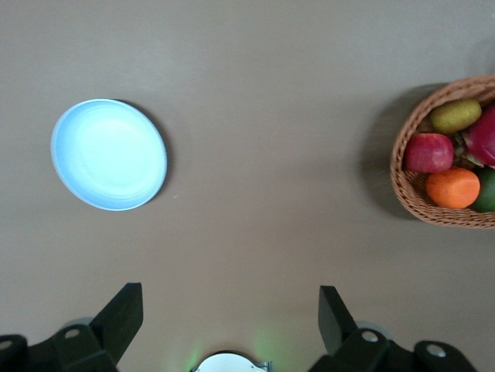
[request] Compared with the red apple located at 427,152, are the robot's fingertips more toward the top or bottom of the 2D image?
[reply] The robot's fingertips are nearer the bottom of the 2D image than the red apple located at 427,152.
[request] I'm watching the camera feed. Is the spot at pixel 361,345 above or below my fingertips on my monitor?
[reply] The spot at pixel 361,345 appears below the fingertips in the image.
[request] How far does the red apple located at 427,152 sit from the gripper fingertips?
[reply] 42.0 cm from the fingertips.
